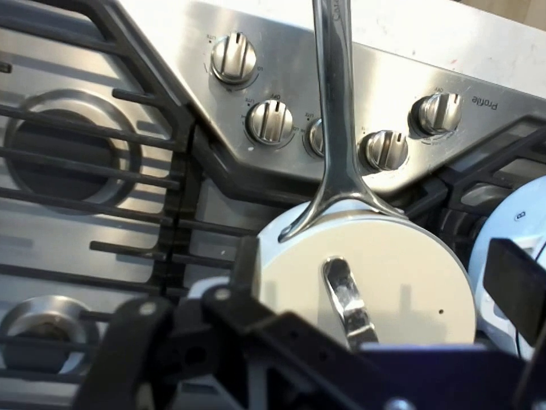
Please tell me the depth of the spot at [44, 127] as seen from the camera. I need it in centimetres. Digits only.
40
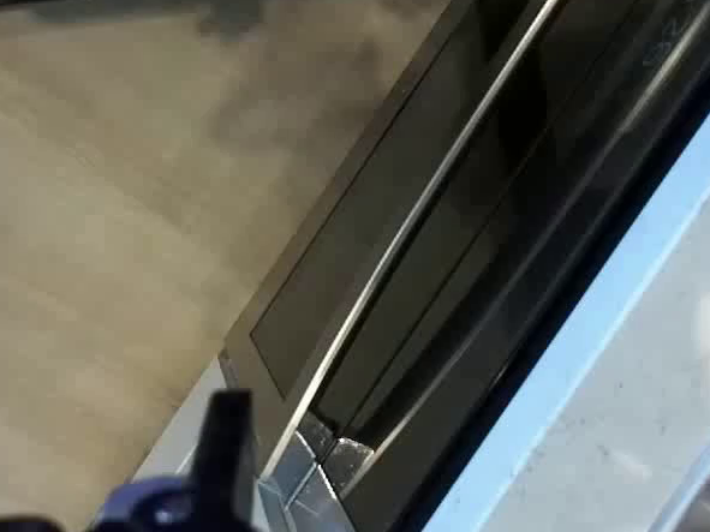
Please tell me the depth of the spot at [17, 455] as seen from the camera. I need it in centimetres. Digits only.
122
